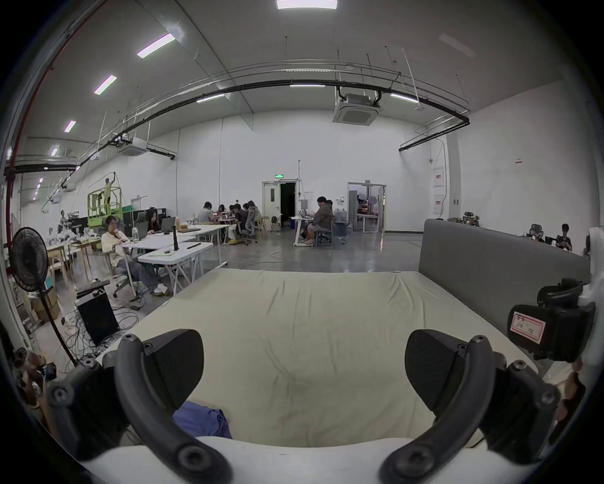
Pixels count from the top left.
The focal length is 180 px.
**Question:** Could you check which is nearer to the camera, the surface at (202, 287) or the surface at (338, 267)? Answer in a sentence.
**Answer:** Of the two, the surface at (202, 287) and the surface at (338, 267), the one nearest the camera is the surface at (202, 287).

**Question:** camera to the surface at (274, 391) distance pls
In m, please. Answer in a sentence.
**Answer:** From where the picture was taken, the surface at (274, 391) is about 0.45 m away.

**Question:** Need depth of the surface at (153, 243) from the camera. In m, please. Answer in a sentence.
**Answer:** The distance from the camera to the surface at (153, 243) is 1.48 m.

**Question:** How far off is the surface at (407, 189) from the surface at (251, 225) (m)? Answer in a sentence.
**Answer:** The Euclidean distance from the surface at (251, 225) to the surface at (407, 189) measures 6.65 m.

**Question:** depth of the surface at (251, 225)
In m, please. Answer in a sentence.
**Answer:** The range from the camera to the surface at (251, 225) is 4.86 m.

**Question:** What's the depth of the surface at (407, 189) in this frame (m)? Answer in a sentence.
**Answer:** The scene depth at the surface at (407, 189) is 6.82 m.

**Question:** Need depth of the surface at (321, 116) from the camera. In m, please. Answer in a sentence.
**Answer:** Relative to the camera, the surface at (321, 116) sits at a depth of 6.40 m.

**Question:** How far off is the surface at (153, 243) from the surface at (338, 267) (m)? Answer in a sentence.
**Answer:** The distance from the surface at (338, 267) to the surface at (153, 243) is 2.83 m.

